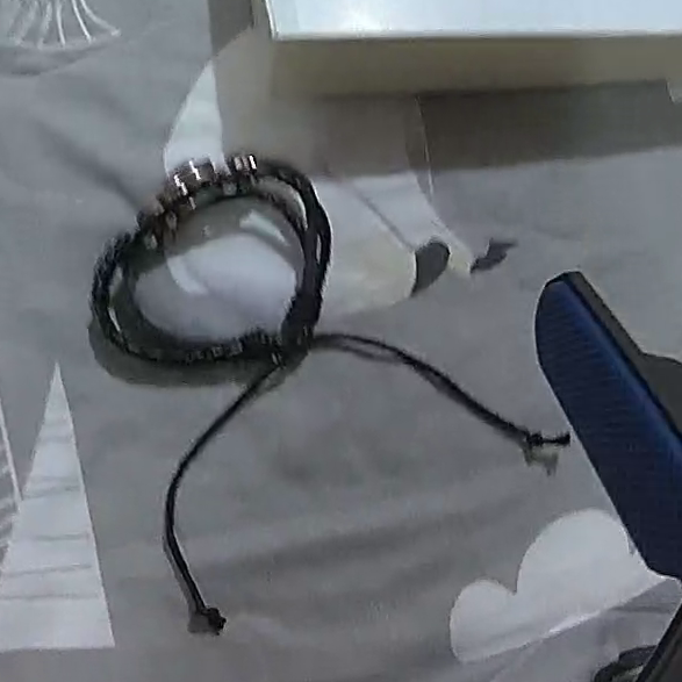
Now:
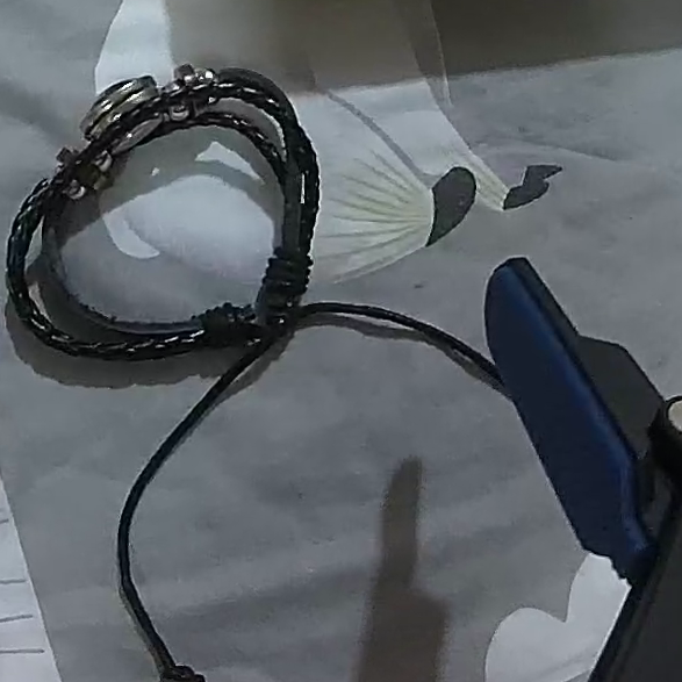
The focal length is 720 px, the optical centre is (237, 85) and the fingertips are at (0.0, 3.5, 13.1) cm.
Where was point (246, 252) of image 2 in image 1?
[274, 293]
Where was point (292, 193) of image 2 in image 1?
[310, 252]
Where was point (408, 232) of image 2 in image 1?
[394, 286]
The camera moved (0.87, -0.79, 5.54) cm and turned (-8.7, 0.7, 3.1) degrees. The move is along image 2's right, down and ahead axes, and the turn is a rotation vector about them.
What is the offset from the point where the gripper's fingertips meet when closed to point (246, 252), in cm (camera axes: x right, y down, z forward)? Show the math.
Match in image 1: (274, 293)
Lens distortion: small
With the camera's turn undone = (274, 293) rotated by (8.7, -0.7, -3.1) degrees = (272, 177)
Shift in y = 177 - 252 = -75 px
Pixels from centre = 177 - 85 = 92 px
Depth = (focal length × move down - pixels from centre × move ahead) / shift = (720 × (-0.79) - 92 × 5.54) / (-75) = (-568.8 - 509.68) / (-75) = -1078.48 / (-75) = 14.4 cm
Right of the camera = (x - centre x) × depth / focal length = (246 - 237) × 14.4 / 720 = 0.2 cm
Down from the camera = (y - centre y) × depth / focal length = (252 - 85) × 14.4 / 720 = 3.3 cm
From the fingertips = (right, down, depth) - fingertips = (0.2, 3.3, 14.4) - (0.0, 3.5, 13.1) = (0.2, -0.2, 1.3) cm
Between the fingers? maybe
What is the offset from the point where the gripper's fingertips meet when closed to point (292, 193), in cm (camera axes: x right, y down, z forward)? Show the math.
Match in image 1: (310, 252)
Lens distortion: small
With the camera's turn undone = (310, 252) rotated by (8.7, -0.7, -3.1) degrees = (305, 136)
Shift in y = 136 - 193 = -57 px
Pixels from centre = 136 - 85 = 51 px
Depth = (focal length × move down - pixels from centre × move ahead) / shift = (720 × (-0.79) - 51 × 5.54) / (-57) = (-568.8 - 282.54) / (-57) = -851.34 / (-57) = 14.9 cm
Right of the camera = (x - centre x) × depth / focal length = (292 - 237) × 14.9 / 720 = 1.1 cm
Down from the camera = (y - centre y) × depth / focal length = (193 - 85) × 14.9 / 720 = 2.2 cm
From the fingertips = (right, down, depth) - fingertips = (1.1, 2.2, 14.9) - (0.0, 3.5, 13.1) = (1.1, -1.3, 1.8) cm
Between the fingers? no
